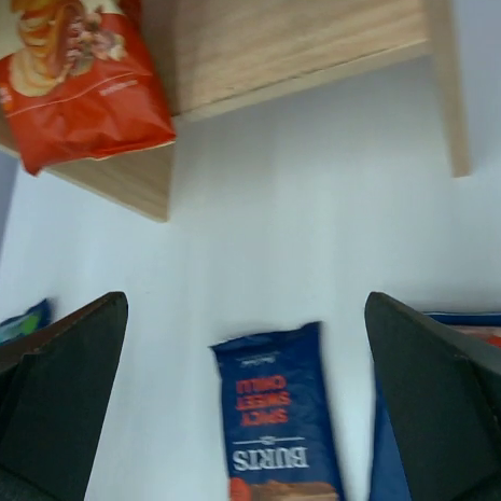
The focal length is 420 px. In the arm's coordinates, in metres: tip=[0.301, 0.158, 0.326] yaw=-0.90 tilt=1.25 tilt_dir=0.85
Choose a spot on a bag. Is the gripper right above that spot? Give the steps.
Bag: at (80, 92)
Spot straight below the gripper: (406, 358)
Offset right in the image: about -0.177 m
Offset up in the image: about 0.198 m
Image right, in the arm's axes = (cos(yaw), sin(yaw)) = (cos(-0.90), sin(-0.90)) = (0.622, -0.783)
Image up, in the arm's axes = (-sin(yaw), cos(yaw)) = (0.783, 0.622)
Move = offset right * image right + offset up * image up = -0.177 * (0.622, -0.783) + 0.198 * (0.783, 0.622) = (0.045, 0.262) m
Target = tip + move = (0.301, 0.158) + (0.045, 0.262) = (0.346, 0.420) m
Distance to move = sqrt(0.045^2 + 0.262^2) = 0.266 m
Lined up (within 0.02 m)? 0.266 >= 0.02, so no
